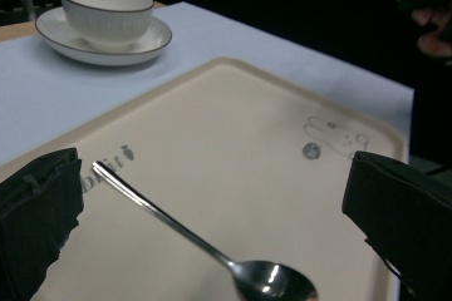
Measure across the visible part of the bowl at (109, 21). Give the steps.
Real size ≈ 9.5 cm
Edge pixels: (70, 25), (148, 25)
Size in the image = 148 - 70 = 78 px
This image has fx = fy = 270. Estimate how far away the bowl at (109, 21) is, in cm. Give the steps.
Depth = focal length × real size / size in the image = 270 × 9.5 / 78 = 32.9 cm
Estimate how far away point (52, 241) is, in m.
0.070
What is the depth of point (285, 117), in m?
0.336
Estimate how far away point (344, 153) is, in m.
0.300
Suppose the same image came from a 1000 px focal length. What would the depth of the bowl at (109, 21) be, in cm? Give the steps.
Depth = focal length × real size / size in the image = 1000 × 9.5 / 78 = 121.8 cm
